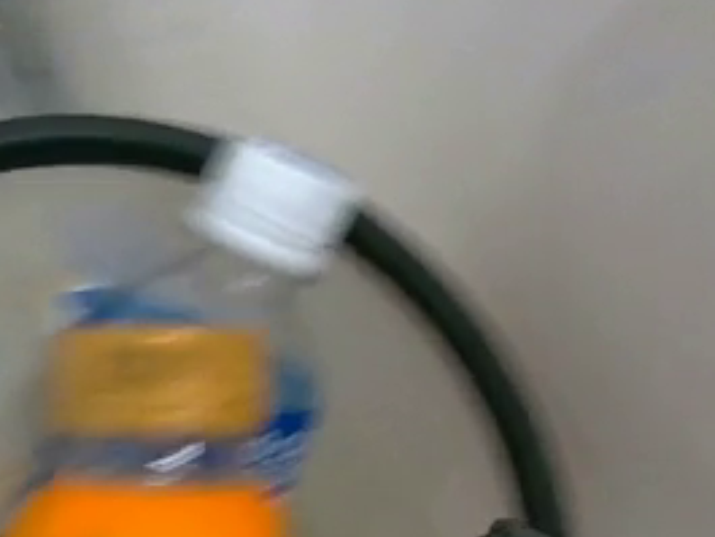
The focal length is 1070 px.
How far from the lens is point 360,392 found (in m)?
0.273

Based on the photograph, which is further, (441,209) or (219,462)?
(441,209)

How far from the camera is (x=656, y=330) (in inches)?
10.47

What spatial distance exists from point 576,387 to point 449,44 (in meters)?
0.100

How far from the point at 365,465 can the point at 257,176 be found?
0.092 m

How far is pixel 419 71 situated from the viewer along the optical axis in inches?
12.62

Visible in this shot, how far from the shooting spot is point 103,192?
254 mm

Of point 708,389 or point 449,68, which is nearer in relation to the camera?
point 708,389

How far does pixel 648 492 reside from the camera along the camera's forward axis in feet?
0.914

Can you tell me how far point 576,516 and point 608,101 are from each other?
0.378 ft

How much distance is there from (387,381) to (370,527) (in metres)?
0.041

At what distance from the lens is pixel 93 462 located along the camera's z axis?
0.582 feet

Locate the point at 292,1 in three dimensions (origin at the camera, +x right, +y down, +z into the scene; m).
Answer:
(-0.022, -0.088, 0.365)

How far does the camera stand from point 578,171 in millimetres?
276

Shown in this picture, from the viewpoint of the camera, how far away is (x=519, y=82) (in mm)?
287

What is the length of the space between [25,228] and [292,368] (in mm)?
73

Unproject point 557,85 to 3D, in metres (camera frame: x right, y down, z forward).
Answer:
(0.048, -0.044, 0.276)

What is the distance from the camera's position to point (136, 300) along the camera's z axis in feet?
0.784

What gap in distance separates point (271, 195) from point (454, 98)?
96mm

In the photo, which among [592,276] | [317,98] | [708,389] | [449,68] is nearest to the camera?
[708,389]

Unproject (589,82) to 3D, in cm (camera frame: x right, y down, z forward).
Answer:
(5.4, -4.3, 26.7)

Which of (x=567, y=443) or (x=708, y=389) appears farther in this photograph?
(x=567, y=443)

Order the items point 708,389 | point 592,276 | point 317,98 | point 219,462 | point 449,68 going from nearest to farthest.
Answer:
point 219,462, point 708,389, point 592,276, point 449,68, point 317,98
